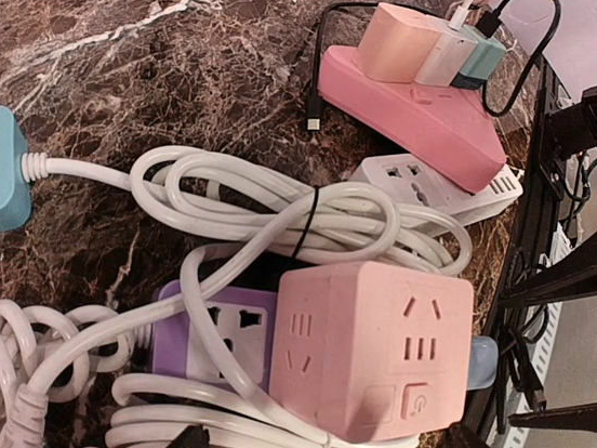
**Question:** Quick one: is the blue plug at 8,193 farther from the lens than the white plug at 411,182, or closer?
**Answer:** closer

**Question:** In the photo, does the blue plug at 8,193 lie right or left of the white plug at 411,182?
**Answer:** left

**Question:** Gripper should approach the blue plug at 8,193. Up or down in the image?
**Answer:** up

